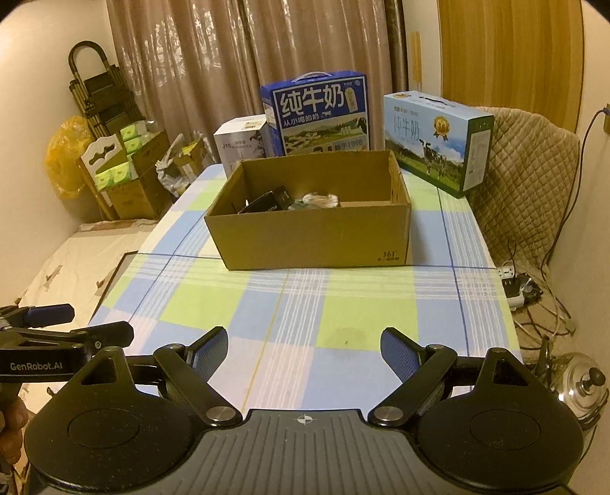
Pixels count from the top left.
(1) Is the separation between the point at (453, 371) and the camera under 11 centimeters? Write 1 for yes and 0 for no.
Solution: 1
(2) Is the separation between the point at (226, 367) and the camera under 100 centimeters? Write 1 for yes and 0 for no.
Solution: 1
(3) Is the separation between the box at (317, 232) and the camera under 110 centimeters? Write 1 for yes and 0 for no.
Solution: 1
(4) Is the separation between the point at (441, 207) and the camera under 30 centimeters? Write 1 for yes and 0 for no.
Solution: 0
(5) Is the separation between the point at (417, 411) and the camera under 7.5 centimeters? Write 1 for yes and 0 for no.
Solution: 1
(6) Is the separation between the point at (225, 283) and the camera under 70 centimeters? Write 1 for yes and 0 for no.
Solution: 1
